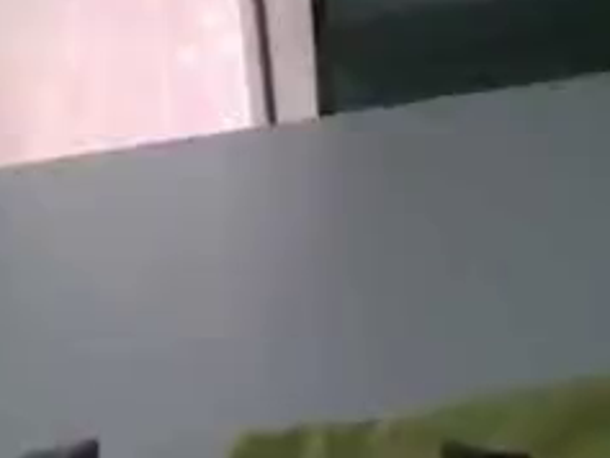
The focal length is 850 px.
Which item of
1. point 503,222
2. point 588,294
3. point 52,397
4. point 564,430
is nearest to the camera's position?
point 564,430

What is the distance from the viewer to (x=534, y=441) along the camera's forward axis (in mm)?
254

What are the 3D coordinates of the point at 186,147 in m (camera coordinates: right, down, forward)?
(-0.067, -0.045, 0.470)

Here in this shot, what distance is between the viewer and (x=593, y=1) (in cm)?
142.8

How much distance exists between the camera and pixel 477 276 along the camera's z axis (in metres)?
0.333

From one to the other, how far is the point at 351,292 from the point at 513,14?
46.73 inches

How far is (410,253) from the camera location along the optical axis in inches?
13.87

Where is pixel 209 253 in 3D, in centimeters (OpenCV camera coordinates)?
(-4.2, 1.1, 36.6)

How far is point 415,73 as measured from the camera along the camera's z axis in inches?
56.41

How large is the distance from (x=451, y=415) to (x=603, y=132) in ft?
0.750

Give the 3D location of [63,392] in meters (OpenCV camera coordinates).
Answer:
(-0.085, 0.057, 0.289)

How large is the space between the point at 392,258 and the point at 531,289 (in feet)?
0.186

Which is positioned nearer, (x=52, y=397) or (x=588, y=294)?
(x=52, y=397)

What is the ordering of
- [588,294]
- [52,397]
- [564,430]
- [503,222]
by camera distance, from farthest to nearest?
[503,222], [588,294], [52,397], [564,430]

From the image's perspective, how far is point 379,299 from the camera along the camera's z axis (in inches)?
12.82

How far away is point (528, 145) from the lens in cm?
43.5

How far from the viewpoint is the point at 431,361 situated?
291 mm

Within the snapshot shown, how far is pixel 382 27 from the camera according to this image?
4.515ft

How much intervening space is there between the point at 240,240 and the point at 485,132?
0.154 m

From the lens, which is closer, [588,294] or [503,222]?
[588,294]

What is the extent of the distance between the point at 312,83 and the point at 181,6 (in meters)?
0.710

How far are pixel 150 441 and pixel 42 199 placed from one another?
0.657ft

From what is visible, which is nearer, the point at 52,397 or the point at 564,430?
the point at 564,430
